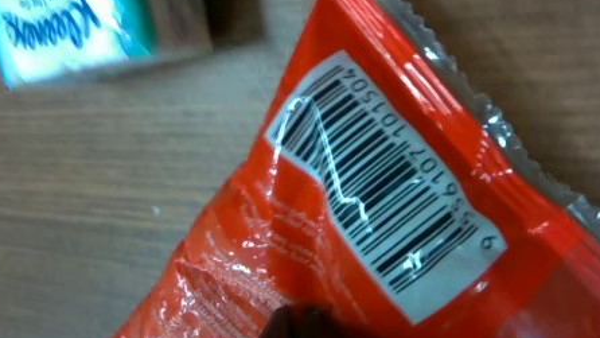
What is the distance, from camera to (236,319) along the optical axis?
3.82 inches

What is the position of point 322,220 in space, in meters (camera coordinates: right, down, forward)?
(0.004, 0.010, 0.085)

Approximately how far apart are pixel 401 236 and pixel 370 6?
0.043 metres

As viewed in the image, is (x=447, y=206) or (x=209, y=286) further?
(x=209, y=286)

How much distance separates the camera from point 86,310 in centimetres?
16.6

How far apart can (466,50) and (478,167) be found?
0.025 meters

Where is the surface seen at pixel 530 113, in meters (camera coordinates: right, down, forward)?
(0.046, -0.011, 0.086)

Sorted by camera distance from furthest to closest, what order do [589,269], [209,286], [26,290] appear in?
[26,290] > [209,286] > [589,269]

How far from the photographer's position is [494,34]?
8.5cm

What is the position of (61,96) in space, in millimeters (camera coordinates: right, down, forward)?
(-76, -23, 137)

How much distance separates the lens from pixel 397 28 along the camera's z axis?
82 mm

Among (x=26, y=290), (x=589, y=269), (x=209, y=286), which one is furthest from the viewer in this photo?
(x=26, y=290)

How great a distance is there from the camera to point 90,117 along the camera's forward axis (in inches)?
5.30

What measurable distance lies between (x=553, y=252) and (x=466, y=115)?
2.9cm

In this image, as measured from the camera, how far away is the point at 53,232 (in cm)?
16.0

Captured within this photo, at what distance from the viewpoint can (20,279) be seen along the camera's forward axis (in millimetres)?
178

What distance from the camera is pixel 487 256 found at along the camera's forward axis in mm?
78

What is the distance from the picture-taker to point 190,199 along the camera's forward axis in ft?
0.422

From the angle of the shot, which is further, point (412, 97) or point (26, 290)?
point (26, 290)

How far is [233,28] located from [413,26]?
0.044 metres

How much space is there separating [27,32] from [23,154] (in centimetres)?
7.3

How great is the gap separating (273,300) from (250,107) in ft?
0.157
